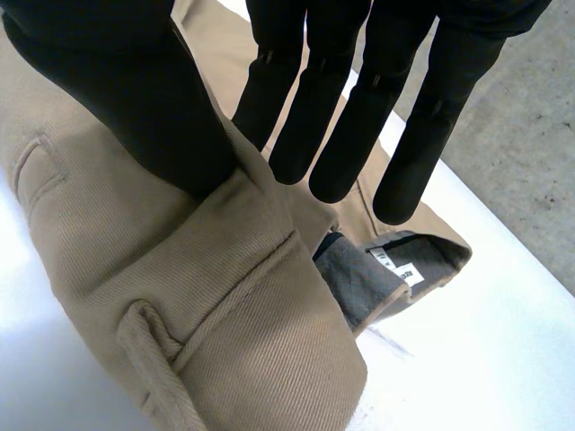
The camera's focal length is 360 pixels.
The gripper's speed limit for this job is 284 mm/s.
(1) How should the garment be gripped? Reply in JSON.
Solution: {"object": "garment", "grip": "pinch a fold of fabric between thumb and fingers", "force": "gentle but firm", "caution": "lift slowly and avoid snagging the loops"}
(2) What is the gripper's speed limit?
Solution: 284 mm/s
(3) Depth estimate for the tan cloth at <180, 296>, please. [inches] Tell me briefly.
Solution: Looks like 3.4 inches.
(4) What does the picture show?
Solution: A black robotic hand is over a folded tan garment with a dark lining, lying on a white surface above a grey floor.
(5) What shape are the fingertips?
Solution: The fingertips are rounded.
